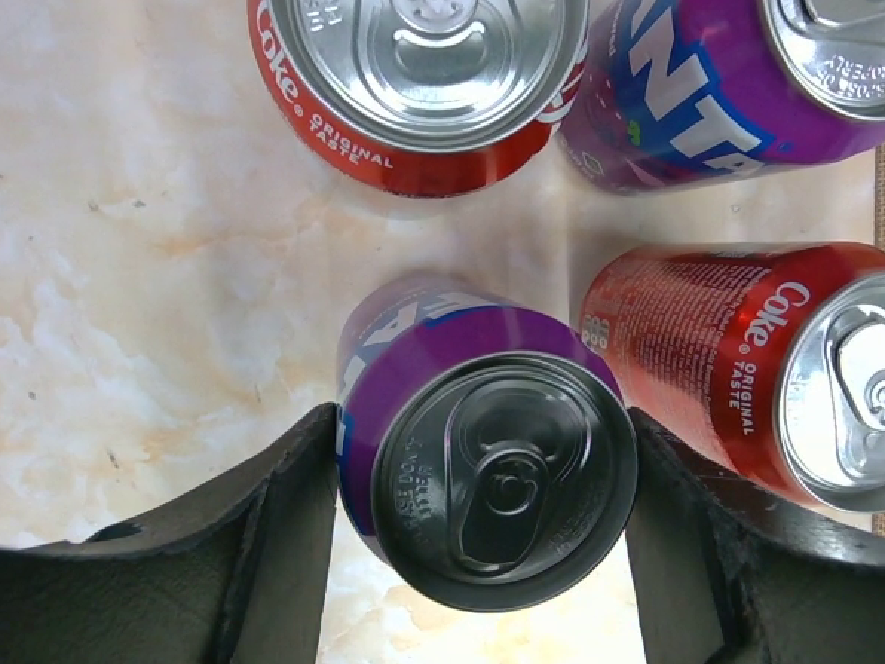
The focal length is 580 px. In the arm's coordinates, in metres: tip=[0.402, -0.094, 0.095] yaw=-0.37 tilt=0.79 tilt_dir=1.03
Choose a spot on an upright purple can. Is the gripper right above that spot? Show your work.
Upright purple can: pixel (496, 467)
Where the gripper would land: (484, 422)
Gap right in the image ≈ -0.004 m
Gap up in the image ≈ 0.000 m
Image right, in the arm's axes = (cos(yaw), sin(yaw)) = (cos(-0.37), sin(-0.37)) = (0.932, -0.362)
Image up, in the arm's axes = (-sin(yaw), cos(yaw)) = (0.362, 0.932)
Move = gap right × image right + gap up × image up = -0.004 × (0.932, -0.362) + 0.000 × (0.362, 0.932) = (-0.004, 0.001) m
Target = tip + move = (0.402, -0.094) + (-0.004, 0.001) = (0.398, -0.093) m
Distance to move = √((-0.004)² + 0.001²) = 0.004 m
Lined up (within 0.02 m)? 0.004 < 0.02, so yes
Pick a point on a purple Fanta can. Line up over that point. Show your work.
Purple Fanta can: pixel (741, 80)
Where the gripper would land: (484, 422)
Gap right in the image ≈ 0.048 m
Gap up in the image ≈ 0.075 m
Image right, in the arm's axes = (cos(yaw), sin(yaw)) = (cos(-0.37), sin(-0.37)) = (0.932, -0.362)
Image up, in the arm's axes = (-sin(yaw), cos(yaw)) = (0.362, 0.932)
Move = gap right × image right + gap up × image up = 0.048 × (0.932, -0.362) + 0.075 × (0.362, 0.932) = (0.072, 0.053) m
Target = tip + move = (0.402, -0.094) + (0.072, 0.053) = (0.474, -0.041) m
Distance to move = √(0.072² + 0.053²) = 0.089 m
Already lined up (within 0.02 m)? 0.089 ≥ 0.02, so no
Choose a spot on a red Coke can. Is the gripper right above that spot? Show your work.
Red Coke can: pixel (422, 67)
Where the gripper would land: (484, 422)
Gap right in the image ≈ -0.017 m
Gap up in the image ≈ 0.072 m
Image right, in the arm's axes = (cos(yaw), sin(yaw)) = (cos(-0.37), sin(-0.37)) = (0.932, -0.362)
Image up, in the arm's axes = (-sin(yaw), cos(yaw)) = (0.362, 0.932)
Move = gap right × image right + gap up × image up = -0.017 × (0.932, -0.362) + 0.072 × (0.362, 0.932) = (0.010, 0.073) m
Target = tip + move = (0.402, -0.094) + (0.010, 0.073) = (0.412, -0.021) m
Distance to move = √(0.010² + 0.073²) = 0.074 m
Lined up (within 0.02 m)? 0.074 ≥ 0.02, so no
